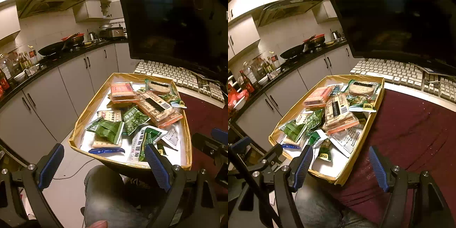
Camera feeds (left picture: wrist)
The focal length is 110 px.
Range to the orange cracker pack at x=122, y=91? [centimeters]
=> 25.1
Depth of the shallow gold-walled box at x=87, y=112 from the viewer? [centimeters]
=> 23.4
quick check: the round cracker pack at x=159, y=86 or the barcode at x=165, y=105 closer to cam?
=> barcode
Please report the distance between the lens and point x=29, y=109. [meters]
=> 0.642
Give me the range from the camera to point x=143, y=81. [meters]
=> 0.368
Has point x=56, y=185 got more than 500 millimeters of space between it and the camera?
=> Yes.
